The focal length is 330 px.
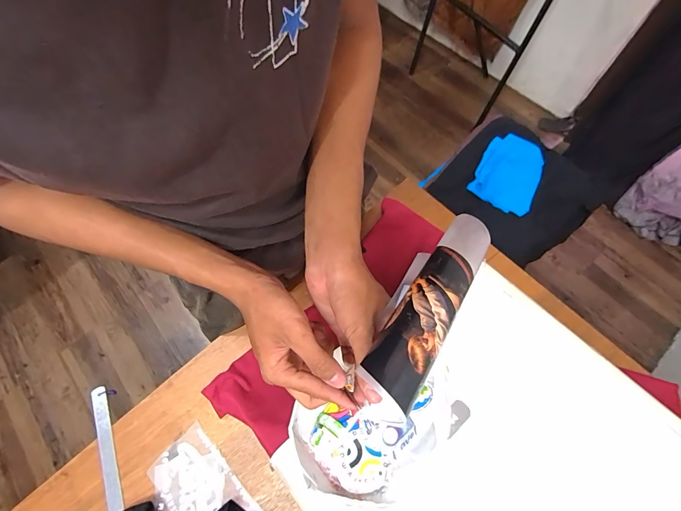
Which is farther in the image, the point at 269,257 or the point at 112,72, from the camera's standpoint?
the point at 269,257

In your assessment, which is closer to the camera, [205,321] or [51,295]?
[205,321]

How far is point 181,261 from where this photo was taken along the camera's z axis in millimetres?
318

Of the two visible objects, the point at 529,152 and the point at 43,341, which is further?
the point at 43,341

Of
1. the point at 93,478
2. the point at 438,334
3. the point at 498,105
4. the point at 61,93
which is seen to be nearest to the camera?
the point at 61,93

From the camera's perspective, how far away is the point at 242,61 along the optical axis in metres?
0.205

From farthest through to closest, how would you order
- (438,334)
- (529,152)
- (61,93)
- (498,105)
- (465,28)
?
(498,105) > (465,28) > (529,152) > (438,334) > (61,93)

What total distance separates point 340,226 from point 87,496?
634 millimetres

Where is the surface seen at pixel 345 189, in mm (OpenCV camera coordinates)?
(5, -63, 324)

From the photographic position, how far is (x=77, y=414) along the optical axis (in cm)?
134.9

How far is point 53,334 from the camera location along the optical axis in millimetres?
1477

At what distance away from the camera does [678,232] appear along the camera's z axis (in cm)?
153.4

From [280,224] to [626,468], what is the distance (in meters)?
0.519

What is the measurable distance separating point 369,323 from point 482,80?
2.069m

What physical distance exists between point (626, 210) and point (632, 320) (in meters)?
0.512

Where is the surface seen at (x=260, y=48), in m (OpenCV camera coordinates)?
(-0.050, -0.129, 0.209)

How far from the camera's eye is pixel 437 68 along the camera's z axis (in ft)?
6.675

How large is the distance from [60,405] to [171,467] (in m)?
1.197

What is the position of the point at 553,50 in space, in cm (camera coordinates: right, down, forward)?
(103.5, -99.9, 163.0)

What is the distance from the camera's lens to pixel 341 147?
0.335 m

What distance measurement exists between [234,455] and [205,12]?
24.12 inches

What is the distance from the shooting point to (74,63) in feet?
0.585

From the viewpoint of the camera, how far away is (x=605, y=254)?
1.531 metres
